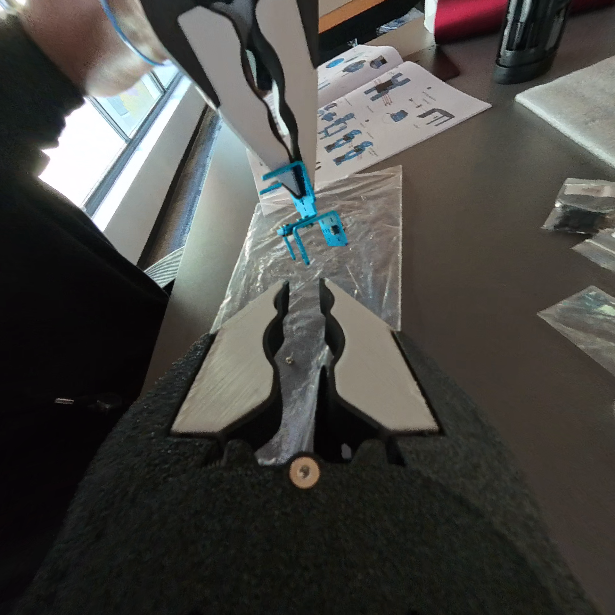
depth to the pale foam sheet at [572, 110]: 239mm.
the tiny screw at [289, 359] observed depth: 207mm.
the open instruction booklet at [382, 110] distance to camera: 362mm.
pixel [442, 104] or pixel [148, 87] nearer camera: Pixel [442, 104].
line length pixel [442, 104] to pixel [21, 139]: 475mm.
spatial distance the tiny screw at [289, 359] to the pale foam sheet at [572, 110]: 345mm.
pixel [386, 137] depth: 326mm.
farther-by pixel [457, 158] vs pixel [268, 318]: 162mm.
